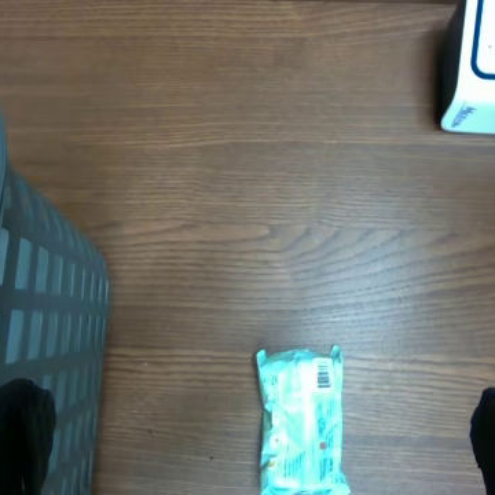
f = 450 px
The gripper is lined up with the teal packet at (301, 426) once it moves 0.037 metres right and 0.233 metres down.
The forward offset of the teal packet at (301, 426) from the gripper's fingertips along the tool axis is 0.206 metres.
